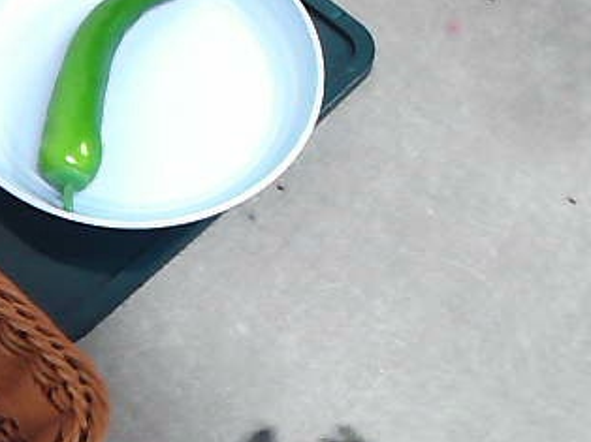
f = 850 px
Pixel [270, 166] sits 456 millimetres from the camera.
Between pixel [115, 388] and pixel [354, 6], the nearer to the camera turns out to be pixel [115, 388].
The straight-line distance between pixel [420, 36] and pixel [509, 79] is 61 millimetres.
The actual distance between pixel [381, 217] and pixel [270, 166] is close to 68 millimetres.
Depth-wise, of pixel [411, 365] and pixel [420, 36], the nearer is pixel [411, 365].
The distance from pixel [354, 6] to pixel [115, 388] is 284 millimetres.
